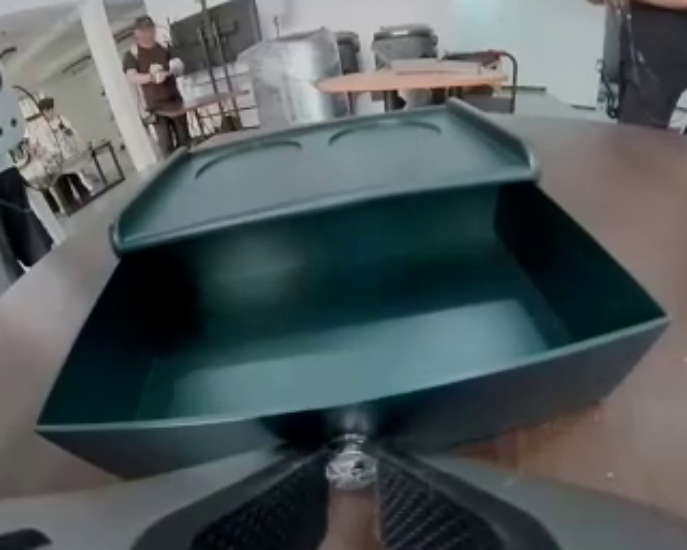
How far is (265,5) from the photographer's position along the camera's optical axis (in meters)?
3.214

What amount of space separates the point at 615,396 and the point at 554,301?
0.211 ft

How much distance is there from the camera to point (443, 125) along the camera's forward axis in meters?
0.245

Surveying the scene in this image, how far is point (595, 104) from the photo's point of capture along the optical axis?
439.7cm

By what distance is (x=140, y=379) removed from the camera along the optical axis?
175 millimetres

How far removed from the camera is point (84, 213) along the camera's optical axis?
3165mm

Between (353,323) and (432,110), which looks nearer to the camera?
(353,323)

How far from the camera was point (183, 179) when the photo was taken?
23.1cm

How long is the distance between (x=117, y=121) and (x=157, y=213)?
5063 millimetres

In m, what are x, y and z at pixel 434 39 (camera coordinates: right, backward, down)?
(0.822, -2.587, -2.168)

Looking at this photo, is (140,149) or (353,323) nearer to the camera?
(353,323)

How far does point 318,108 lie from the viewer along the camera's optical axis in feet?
8.067

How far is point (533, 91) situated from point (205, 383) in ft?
21.466

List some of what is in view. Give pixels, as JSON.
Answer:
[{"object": "small shiny knob", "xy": [348, 458]}]

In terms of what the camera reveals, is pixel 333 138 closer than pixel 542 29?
Yes

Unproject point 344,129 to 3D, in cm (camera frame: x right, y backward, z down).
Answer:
(0.1, -26.0, -12.1)

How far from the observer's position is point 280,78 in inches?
92.27

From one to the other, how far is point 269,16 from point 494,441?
4550mm
